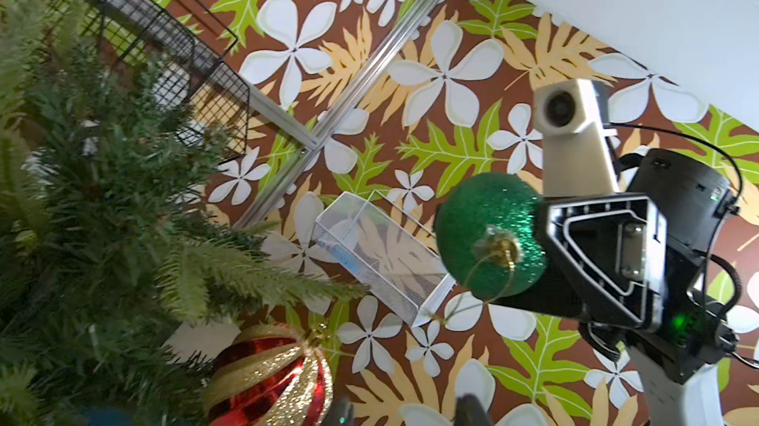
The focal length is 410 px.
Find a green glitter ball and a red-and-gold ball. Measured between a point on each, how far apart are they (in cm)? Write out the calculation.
Green glitter ball: pixel (485, 220), depth ≈ 17.8 cm
Red-and-gold ball: pixel (271, 386), depth ≈ 22.5 cm
Difference across the image ≈ 14.1 cm
Depth difference = 22.5 − 17.8 = 4.7 cm
Distance = √(difference across the image² + depth difference²) = √(14.1² + 4.7²) = 14.9 cm
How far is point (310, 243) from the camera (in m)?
0.94
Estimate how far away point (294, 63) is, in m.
0.79
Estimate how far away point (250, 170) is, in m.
0.88
